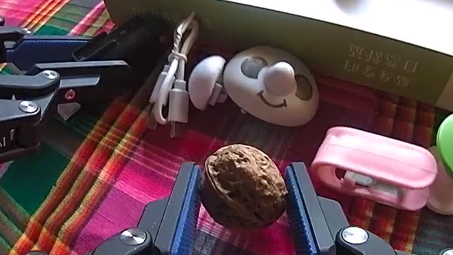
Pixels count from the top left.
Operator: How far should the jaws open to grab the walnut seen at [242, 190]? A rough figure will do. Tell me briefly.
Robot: Roughly 0.03 m.
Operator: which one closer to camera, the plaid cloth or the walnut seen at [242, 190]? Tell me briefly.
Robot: Looks like the walnut.
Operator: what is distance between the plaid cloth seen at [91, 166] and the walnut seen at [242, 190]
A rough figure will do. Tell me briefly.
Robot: Looks like 0.08 m.
